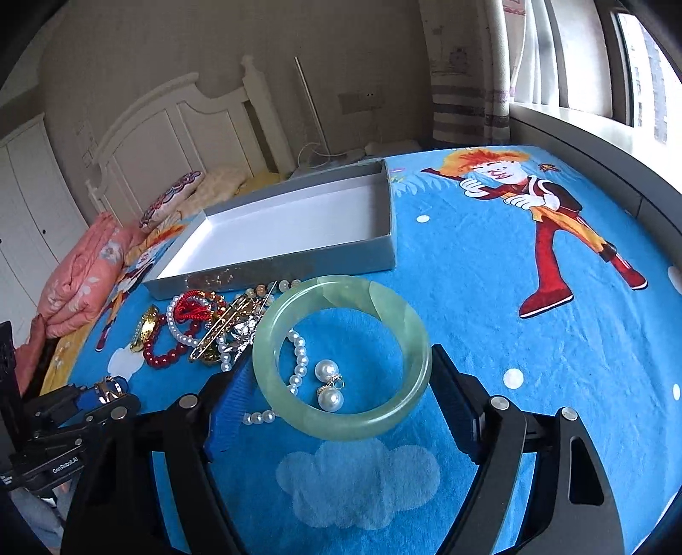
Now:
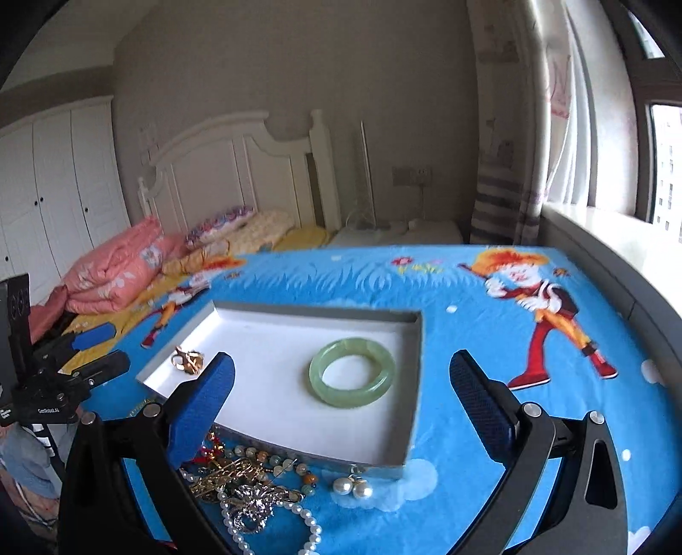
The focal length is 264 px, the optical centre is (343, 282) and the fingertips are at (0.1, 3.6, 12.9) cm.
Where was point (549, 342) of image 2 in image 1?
[559, 246]
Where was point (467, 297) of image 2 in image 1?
[440, 202]
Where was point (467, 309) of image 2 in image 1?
[444, 216]
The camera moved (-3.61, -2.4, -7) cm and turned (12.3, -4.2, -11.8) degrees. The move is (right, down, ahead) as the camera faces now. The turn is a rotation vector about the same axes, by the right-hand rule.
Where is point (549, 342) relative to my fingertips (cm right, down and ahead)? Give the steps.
Same point in image 1: (559, 246)
Lens distortion: too large to triangulate
Depth by eye ≈ 22.1 cm
Right of the camera ≈ 23.0 cm
Down from the camera ≈ 6.6 cm
From the fingertips = (right, down, depth) − fingertips = (23.0, 6.6, 22.1) − (0.1, 3.6, 12.9) = (22.9, 3.0, 9.2) cm
Would closing now pinch that exact spot? no
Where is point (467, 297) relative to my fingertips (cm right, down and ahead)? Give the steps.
Same point in image 1: (440, 202)
Lens distortion: too large to triangulate
Depth by eye ≈ 32.4 cm
Right of the camera ≈ 16.6 cm
Down from the camera ≈ 2.0 cm
From the fingertips = (right, down, depth) − fingertips = (16.6, 2.0, 32.4) − (0.1, 3.6, 12.9) = (16.5, -1.6, 19.5) cm
Would closing now pinch that exact spot? no
